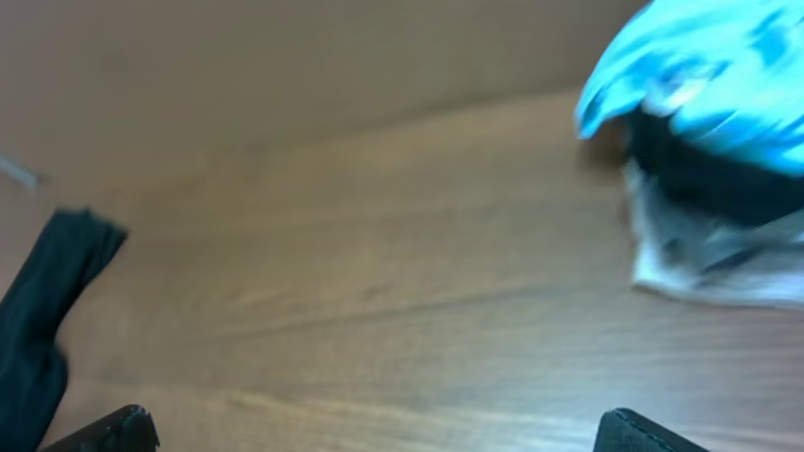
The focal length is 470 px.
**Is the black fabric at pixel (739, 191) within a radius of 10 centimeters around the gripper fingertips?**
No.

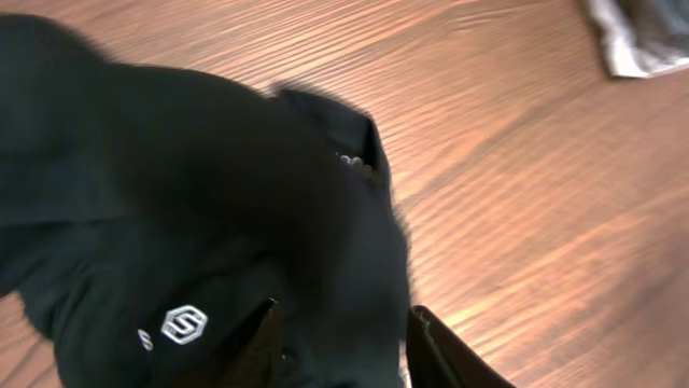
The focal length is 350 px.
**Is the garment at pixel (190, 211) within a radius of 41 centimeters around the gripper fingertips?**
Yes.

